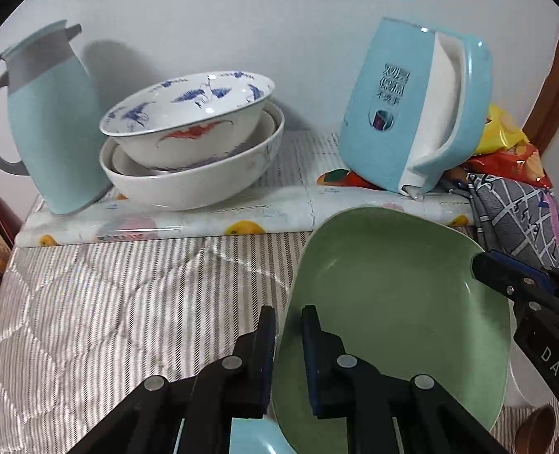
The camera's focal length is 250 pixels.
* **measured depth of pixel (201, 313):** 7.7 inches
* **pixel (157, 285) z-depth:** 8.1 inches
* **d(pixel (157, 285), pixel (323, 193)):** 7.2 inches
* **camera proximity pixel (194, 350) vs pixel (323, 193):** pixel (194, 350)
